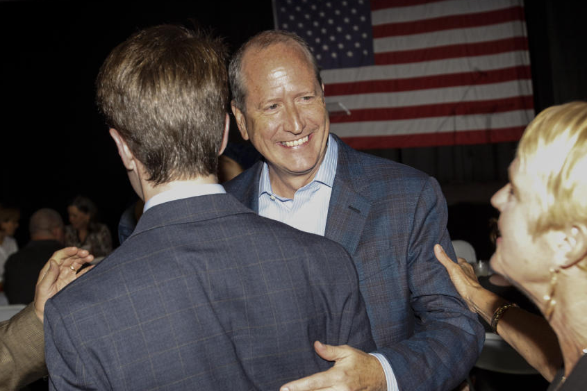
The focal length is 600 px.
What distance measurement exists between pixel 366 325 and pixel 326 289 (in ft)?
0.55

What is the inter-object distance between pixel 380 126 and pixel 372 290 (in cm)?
644

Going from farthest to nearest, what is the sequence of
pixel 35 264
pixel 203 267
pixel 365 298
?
pixel 35 264
pixel 365 298
pixel 203 267

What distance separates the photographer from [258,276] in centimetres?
113

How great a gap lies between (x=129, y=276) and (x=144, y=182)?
224 millimetres

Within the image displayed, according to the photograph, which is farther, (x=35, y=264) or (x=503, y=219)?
(x=35, y=264)

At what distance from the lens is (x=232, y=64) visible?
207 cm

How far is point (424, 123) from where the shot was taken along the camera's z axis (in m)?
7.92

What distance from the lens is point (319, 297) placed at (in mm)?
1181

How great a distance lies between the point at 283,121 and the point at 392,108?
6.21 m

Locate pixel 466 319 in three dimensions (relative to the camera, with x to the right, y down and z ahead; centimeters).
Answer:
(47, 34, 163)

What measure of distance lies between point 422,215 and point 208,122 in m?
0.77

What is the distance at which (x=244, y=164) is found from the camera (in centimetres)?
314

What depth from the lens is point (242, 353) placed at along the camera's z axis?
1.12 metres

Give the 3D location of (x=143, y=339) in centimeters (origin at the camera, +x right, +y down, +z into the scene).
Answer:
(-27, 25, 107)

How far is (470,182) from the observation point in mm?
8710

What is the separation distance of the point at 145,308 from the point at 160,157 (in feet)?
0.96

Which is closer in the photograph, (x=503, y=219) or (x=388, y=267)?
(x=503, y=219)

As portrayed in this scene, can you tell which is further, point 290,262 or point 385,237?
point 385,237

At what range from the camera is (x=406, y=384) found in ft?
4.58

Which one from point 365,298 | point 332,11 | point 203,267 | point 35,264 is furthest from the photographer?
point 332,11

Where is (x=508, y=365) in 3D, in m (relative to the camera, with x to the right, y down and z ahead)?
(0.99, 0.78, 2.75)

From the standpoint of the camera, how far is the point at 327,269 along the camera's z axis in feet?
3.91
